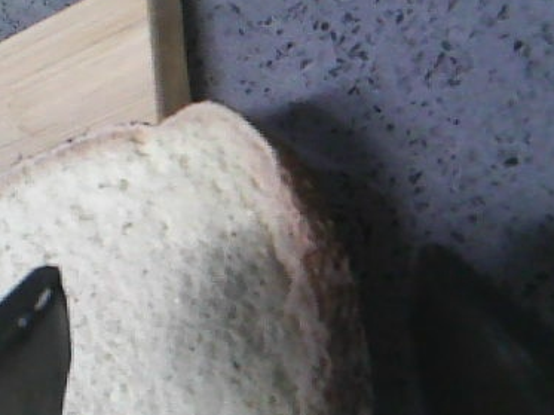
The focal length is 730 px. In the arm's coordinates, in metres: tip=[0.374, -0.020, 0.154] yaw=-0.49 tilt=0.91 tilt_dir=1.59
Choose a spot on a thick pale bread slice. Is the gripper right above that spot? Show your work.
Thick pale bread slice: at (222, 362)
Going straight down, the gripper lands at: (318, 325)
Offset right in the picture: about -0.021 m
Offset up in the picture: about -0.005 m
Picture right, in the arm's axes = (cos(yaw), sin(yaw)) = (cos(-0.49), sin(-0.49)) = (0.882, -0.471)
Picture up, in the arm's axes = (-sin(yaw), cos(yaw)) = (0.471, 0.882)
Move = offset right * picture right + offset up * picture up = -0.021 * (0.882, -0.471) + (-0.005) * (0.471, 0.882) = (-0.021, 0.005) m
New position = tip + move = (0.374, -0.020) + (-0.021, 0.005) = (0.353, -0.015) m
Distance to move = sqrt((-0.021)^2 + 0.005^2) = 0.022 m
Lined up (within 0.02 m)? 0.022 >= 0.02, so no
